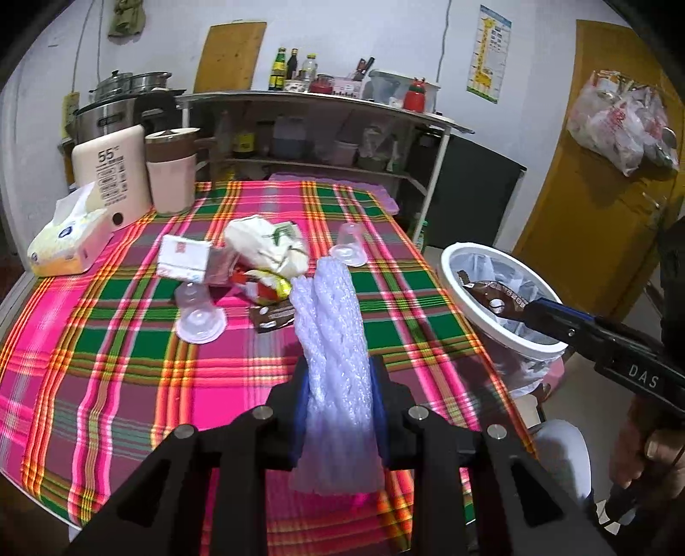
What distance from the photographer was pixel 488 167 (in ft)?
3.765

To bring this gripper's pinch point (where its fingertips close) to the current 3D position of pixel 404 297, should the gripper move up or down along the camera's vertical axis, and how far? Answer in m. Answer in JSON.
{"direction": "up", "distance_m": 0.031}

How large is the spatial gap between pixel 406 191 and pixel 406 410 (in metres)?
1.355

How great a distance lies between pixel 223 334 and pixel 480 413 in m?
0.226

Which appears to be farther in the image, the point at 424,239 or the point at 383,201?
the point at 424,239

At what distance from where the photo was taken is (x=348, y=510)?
118 millimetres

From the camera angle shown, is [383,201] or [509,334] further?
[383,201]

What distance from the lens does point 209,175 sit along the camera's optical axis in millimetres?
1096

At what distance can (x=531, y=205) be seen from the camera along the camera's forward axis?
1.273 metres

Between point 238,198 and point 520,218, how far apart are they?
5.404 ft

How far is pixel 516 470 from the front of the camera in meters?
0.049

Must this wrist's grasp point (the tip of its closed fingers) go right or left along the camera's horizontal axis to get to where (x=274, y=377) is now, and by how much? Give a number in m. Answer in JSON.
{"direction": "left", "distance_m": 0.047}

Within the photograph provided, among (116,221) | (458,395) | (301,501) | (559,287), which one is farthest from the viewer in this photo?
(559,287)

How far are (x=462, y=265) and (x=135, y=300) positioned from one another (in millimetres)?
461

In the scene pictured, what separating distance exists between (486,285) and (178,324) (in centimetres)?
25.0

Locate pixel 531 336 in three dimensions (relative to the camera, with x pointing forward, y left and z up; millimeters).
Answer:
(366, -338, -75)

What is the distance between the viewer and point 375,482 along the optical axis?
0.080 m

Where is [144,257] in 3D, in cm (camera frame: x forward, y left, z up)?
(26.1, 24.1, 4.6)

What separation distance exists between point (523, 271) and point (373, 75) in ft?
3.398

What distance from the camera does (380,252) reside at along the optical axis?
1.133 feet

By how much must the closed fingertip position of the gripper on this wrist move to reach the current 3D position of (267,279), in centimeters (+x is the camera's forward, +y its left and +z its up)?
(9.2, 6.1, 4.7)

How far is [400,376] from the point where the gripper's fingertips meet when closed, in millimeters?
94

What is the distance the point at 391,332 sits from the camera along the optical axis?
0.782ft

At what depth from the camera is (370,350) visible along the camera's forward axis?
0.219 meters

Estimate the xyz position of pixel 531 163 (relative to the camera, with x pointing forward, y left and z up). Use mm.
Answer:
(1130, -1165, 793)

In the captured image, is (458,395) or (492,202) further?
(492,202)

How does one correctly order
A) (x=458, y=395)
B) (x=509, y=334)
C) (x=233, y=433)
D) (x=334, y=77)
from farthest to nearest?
(x=334, y=77) → (x=509, y=334) → (x=458, y=395) → (x=233, y=433)
